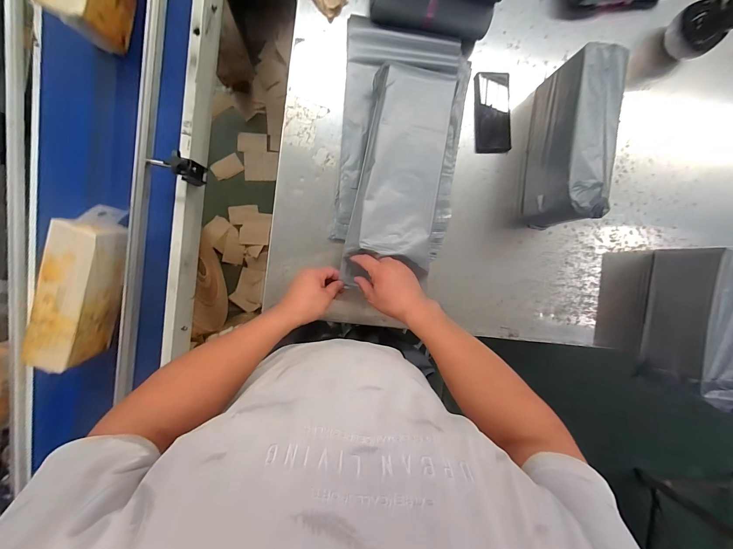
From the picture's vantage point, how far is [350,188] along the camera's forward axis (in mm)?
628

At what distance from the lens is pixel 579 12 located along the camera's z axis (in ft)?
2.352

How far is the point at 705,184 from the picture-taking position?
0.798 meters

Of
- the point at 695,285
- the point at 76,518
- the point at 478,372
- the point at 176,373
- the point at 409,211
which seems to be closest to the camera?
the point at 76,518

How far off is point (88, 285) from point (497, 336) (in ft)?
2.906

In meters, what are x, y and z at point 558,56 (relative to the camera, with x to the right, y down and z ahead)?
(0.430, -0.489, 0.695)

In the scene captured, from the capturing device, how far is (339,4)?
24.63 inches

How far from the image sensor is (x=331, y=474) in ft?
0.734

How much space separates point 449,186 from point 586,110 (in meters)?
0.267

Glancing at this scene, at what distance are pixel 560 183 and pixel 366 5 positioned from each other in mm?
537

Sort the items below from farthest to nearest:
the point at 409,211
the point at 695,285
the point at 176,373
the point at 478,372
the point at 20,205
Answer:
the point at 20,205
the point at 695,285
the point at 409,211
the point at 478,372
the point at 176,373

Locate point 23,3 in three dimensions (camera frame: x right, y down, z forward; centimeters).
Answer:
(-77.2, -61.1, 70.0)

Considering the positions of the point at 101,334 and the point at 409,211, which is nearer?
the point at 409,211

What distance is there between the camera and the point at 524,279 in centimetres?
70.8

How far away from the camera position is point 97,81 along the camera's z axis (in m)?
0.725

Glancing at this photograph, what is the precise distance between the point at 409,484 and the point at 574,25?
96.5 centimetres

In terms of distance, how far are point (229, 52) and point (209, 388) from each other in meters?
1.191

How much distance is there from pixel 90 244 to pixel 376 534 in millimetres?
760

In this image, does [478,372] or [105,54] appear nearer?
[478,372]

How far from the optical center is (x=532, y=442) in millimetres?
371

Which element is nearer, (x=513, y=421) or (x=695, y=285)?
(x=513, y=421)

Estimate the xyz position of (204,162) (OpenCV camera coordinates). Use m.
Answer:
(-0.425, -0.294, 0.817)

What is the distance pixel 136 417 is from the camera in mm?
349
